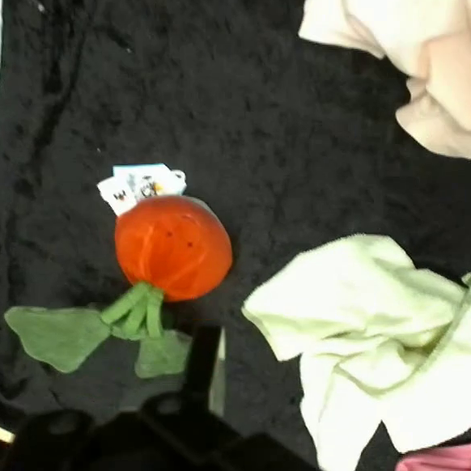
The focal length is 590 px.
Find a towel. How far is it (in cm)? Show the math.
Position in the image: (405, 338)
Endpoints: (341, 240), (441, 441)
Size in the image = √((441 - 341)² + (441 - 240)²) = 225 px
Physical size ≈ 16.8 cm
Distance = focal length · physical size / size in the image = 590 · 16.8 / 225 = 44.1 cm
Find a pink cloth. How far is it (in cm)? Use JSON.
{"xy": [466, 461], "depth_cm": 48.0}
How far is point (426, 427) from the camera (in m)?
0.44
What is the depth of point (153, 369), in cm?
46.8
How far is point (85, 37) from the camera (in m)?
0.43
